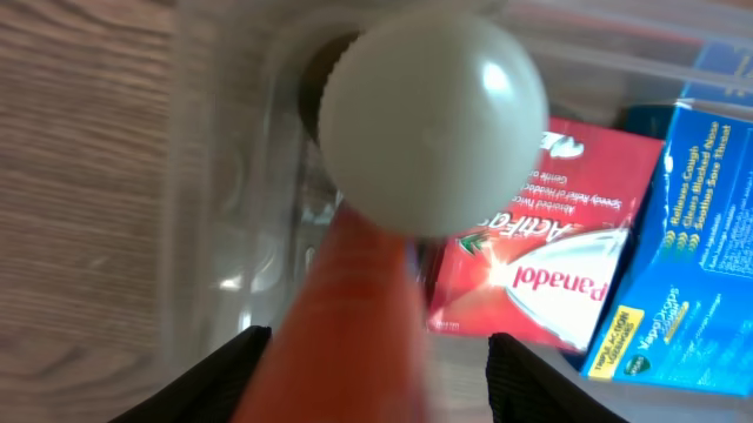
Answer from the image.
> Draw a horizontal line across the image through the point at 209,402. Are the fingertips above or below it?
above
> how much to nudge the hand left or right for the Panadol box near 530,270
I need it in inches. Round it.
right: 2 in
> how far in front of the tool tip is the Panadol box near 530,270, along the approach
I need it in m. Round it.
0.05 m
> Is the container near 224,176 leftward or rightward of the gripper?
left
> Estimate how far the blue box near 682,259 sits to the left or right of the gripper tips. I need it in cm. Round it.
right: 12 cm
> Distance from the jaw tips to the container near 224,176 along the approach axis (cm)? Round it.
8 cm
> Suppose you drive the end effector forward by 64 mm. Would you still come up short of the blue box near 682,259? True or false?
false
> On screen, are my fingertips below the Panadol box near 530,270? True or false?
true
